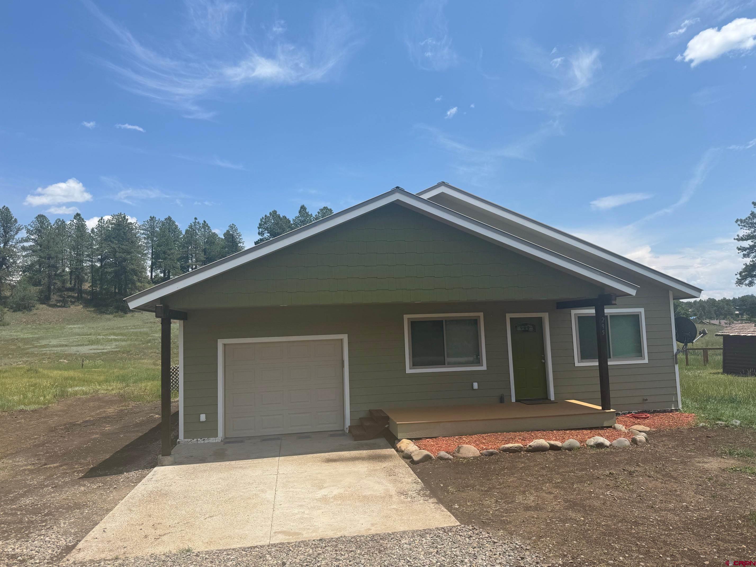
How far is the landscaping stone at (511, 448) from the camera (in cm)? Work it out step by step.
Edge pixels: (498, 448), (524, 448)
Physical size ≈ 40.2 cm
Apparent size = 524 - 498 = 26 px
Focal length ≈ 470 px
Distance from the camera = focal length * physical size / apparent size = 470 * 40.2 / 26 = 726.7 cm
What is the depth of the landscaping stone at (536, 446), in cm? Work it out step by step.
Edge pixels: (525, 448), (549, 446)
Physical size ≈ 37.5 cm
Apparent size = sqrt((549 - 525)^2 + (448 - 446)^2) = 24 px
Distance from the camera = focal length * physical size / apparent size = 470 * 37.5 / 24 = 734.4 cm
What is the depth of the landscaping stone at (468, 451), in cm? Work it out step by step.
Edge pixels: (453, 453), (480, 453)
Physical size ≈ 41.3 cm
Apparent size = 480 - 453 = 27 px
Distance from the camera = focal length * physical size / apparent size = 470 * 41.3 / 27 = 718.9 cm
